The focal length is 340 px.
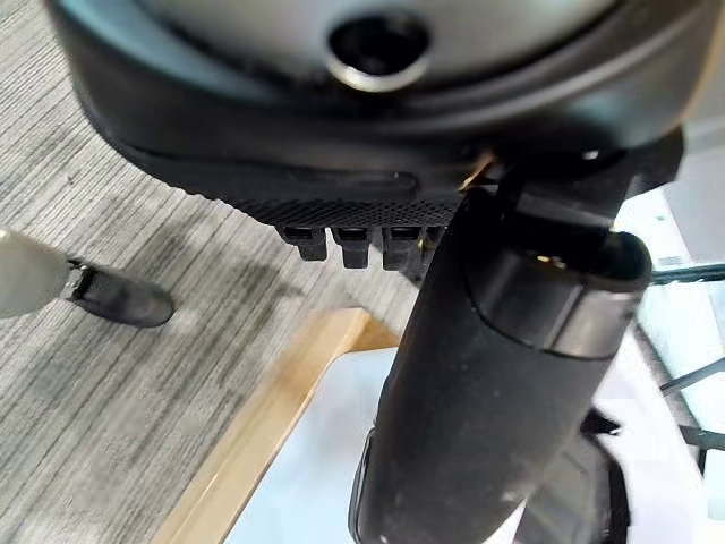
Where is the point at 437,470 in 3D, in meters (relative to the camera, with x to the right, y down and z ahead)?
(0.012, 0.039, 0.073)

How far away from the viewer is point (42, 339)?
1.416 ft

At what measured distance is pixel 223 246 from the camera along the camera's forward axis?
534mm

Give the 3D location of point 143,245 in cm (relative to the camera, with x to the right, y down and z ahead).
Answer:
(-33.3, -5.7, 48.6)

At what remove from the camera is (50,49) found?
17.72 inches

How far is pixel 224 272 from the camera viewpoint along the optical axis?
1.748 feet

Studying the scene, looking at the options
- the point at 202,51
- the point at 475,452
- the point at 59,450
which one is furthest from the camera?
the point at 59,450

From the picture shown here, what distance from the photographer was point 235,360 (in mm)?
534

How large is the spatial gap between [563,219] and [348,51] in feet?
0.134

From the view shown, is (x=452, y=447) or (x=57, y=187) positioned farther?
(x=57, y=187)

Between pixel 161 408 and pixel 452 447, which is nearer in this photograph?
pixel 452 447

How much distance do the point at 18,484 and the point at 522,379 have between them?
632 mm

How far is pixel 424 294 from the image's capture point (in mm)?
69

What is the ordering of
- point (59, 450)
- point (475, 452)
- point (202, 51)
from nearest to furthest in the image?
1. point (202, 51)
2. point (475, 452)
3. point (59, 450)

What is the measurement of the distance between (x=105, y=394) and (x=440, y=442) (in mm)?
556

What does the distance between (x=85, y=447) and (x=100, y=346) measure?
132mm

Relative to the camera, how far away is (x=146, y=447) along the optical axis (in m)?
0.477

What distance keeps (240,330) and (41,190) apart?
1.007 ft

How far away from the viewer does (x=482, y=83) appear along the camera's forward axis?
0.044 meters

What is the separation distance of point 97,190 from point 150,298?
160 millimetres

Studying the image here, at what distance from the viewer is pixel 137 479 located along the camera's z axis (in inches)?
18.53

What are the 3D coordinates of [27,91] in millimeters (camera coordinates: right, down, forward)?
(-458, -254, 436)

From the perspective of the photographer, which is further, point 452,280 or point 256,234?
point 256,234
